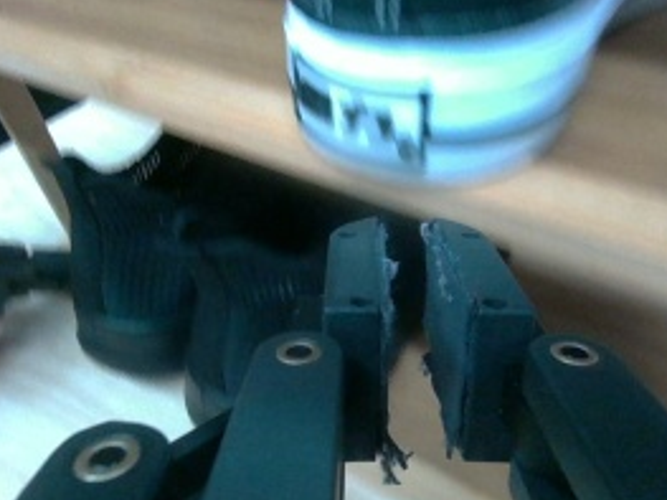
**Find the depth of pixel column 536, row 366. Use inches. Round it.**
Depth: 3in.

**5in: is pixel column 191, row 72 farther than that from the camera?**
yes

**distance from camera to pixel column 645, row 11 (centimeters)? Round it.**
19cm, roughly.

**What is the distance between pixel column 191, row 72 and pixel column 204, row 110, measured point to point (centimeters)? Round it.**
Close to 3cm.

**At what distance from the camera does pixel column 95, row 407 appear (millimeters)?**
That's 307mm.

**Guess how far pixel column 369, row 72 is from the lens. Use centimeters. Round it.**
Roughly 11cm.

